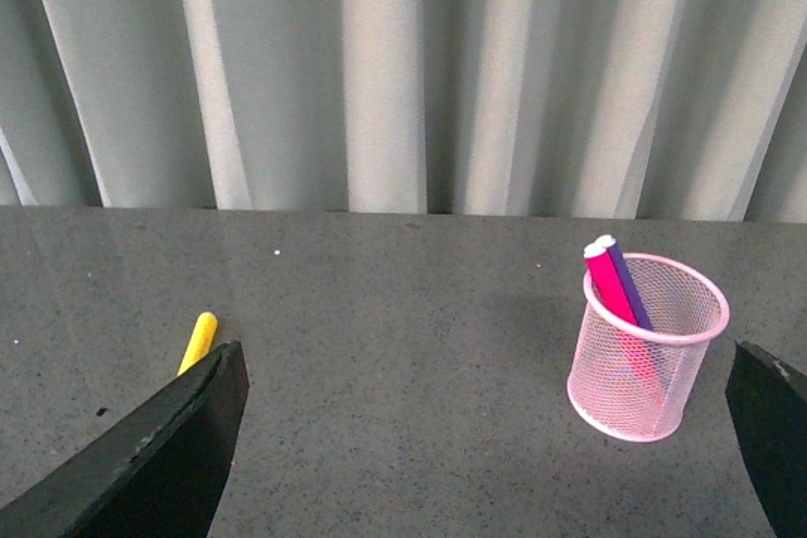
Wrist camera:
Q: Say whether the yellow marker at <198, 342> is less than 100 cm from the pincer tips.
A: Yes
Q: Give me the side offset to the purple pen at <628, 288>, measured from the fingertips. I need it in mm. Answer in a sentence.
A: The sideways correction needed to align the end effector with the purple pen at <628, 288> is 118 mm to the right.
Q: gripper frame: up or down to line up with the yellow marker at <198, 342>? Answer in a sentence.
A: For pointing at the yellow marker at <198, 342>, the required vertical shift in the gripper frame is down.
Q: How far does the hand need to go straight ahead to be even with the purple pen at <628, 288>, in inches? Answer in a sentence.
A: Depth-wise, along the approach, the purple pen at <628, 288> lies in front of the fingers by 9.2 in.
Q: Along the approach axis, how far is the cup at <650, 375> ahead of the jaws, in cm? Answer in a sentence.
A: The forward offset of the cup at <650, 375> from the gripper's fingertips along the gripper's pointing direction is 20.0 cm.
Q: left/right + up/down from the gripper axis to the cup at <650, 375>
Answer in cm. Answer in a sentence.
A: To center the cup at <650, 375> on the tool axis, the gripper moves 13.0 cm to the right and 18.7 cm down.
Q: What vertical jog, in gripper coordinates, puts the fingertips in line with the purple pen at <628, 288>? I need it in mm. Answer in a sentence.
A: The up/down move of the end effector in its own frame that lines it up with the purple pen at <628, 288> is 144 mm down.
